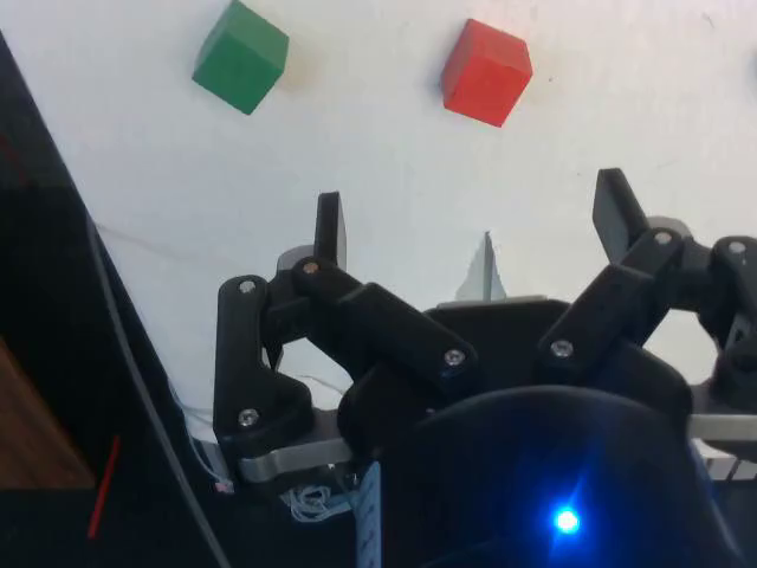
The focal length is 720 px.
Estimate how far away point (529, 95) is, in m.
0.59
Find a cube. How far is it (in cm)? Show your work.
Location: (487, 73)
Edges: (469, 116), (504, 32)
Size in pixels = sqrt((504 - 469)^2 + (116 - 32)^2) = 91 px
True size ≈ 6.7 cm
Distance from the camera = focal length * true size / size in pixels = 720 * 6.7 / 91 = 53.0 cm
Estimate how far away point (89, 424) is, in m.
1.26
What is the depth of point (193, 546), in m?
1.16
